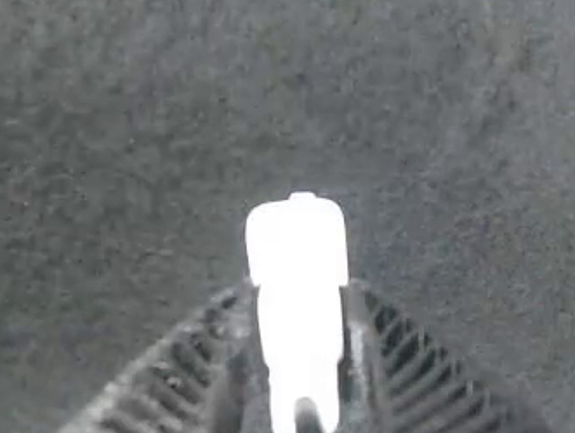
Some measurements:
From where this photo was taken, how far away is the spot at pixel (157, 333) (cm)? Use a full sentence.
From where the picture was taken, the spot at pixel (157, 333) is about 15.6 centimeters away.
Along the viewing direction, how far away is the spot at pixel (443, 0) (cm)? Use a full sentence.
The spot at pixel (443, 0) appears at a camera distance of 14.4 centimeters.
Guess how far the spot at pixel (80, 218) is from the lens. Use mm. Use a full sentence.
Measured from the camera, the spot at pixel (80, 218) is 151 millimeters away.
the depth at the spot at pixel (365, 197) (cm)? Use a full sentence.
The estimated depth of the spot at pixel (365, 197) from the camera is 15.1 centimeters.
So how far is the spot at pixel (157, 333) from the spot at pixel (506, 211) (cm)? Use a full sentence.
The distance separating the spot at pixel (157, 333) and the spot at pixel (506, 211) is roughly 7.2 centimeters.
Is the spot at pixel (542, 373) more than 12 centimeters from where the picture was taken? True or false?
True
